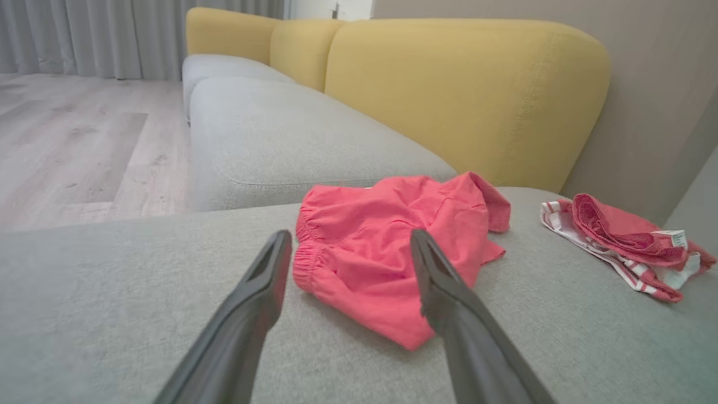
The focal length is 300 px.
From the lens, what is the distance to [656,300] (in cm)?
29.3

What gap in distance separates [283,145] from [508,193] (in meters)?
0.426

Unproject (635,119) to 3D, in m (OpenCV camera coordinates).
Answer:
(0.660, -0.197, 0.720)

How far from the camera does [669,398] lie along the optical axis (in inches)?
7.54

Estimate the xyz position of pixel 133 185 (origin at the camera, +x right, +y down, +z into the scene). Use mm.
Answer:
(-819, -62, 1049)

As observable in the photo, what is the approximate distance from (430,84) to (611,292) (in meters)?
0.715

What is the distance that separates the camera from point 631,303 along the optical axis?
27.8cm

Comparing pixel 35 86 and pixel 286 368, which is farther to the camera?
pixel 35 86

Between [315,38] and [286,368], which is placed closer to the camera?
[286,368]

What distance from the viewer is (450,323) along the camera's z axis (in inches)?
2.94

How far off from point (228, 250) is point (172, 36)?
349.5 cm

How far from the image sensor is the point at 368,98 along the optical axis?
45.89 inches

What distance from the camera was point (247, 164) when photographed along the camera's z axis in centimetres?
51.6

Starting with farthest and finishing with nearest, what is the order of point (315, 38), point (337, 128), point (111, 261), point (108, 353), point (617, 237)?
point (315, 38), point (337, 128), point (617, 237), point (111, 261), point (108, 353)

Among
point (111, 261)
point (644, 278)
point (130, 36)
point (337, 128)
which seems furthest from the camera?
point (130, 36)

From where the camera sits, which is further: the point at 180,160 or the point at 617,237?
the point at 180,160

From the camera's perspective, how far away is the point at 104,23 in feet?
8.312

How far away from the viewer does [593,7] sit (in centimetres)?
78.1

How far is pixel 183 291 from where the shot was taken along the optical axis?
0.656 ft

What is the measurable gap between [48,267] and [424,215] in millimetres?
297

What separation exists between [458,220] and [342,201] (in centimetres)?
10.7

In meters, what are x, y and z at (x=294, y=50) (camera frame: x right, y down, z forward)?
(-0.402, -0.938, 1.877)

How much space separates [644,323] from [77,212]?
1.260m
